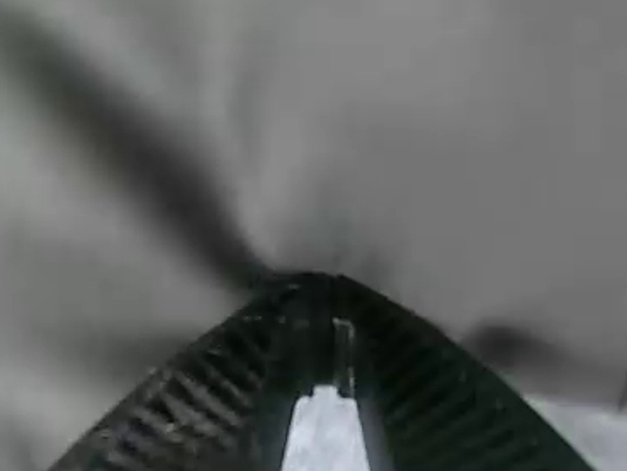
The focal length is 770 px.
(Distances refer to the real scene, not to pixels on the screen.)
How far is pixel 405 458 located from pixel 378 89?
57mm

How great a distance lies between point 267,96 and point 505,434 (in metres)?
0.06

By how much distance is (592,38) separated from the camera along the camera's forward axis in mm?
113

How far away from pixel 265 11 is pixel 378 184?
3.4cm

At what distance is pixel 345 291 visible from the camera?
132 millimetres

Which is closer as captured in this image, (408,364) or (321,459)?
(408,364)

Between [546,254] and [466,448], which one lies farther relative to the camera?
[546,254]

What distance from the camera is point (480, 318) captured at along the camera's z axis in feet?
0.46

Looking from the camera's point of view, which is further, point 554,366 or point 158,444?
point 554,366

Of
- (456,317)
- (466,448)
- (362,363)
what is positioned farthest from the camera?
(456,317)

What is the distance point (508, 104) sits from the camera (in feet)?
0.39

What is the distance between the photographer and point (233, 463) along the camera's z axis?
93 millimetres

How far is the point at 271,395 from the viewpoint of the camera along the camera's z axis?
0.352 feet

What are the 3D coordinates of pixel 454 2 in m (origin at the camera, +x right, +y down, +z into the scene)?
(0.021, -0.035, 0.112)

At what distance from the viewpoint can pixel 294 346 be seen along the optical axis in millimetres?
120

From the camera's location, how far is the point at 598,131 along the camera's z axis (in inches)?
4.74

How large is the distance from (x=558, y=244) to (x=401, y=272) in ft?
0.09

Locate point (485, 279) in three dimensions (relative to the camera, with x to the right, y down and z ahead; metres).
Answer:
(0.031, 0.008, 0.137)

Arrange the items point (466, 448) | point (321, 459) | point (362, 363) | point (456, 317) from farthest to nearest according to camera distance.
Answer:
point (321, 459), point (456, 317), point (362, 363), point (466, 448)

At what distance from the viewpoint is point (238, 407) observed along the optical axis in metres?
0.10

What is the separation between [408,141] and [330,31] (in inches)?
0.86

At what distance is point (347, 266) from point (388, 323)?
0.069ft

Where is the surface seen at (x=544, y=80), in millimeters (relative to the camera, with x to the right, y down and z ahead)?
(36, -24, 117)
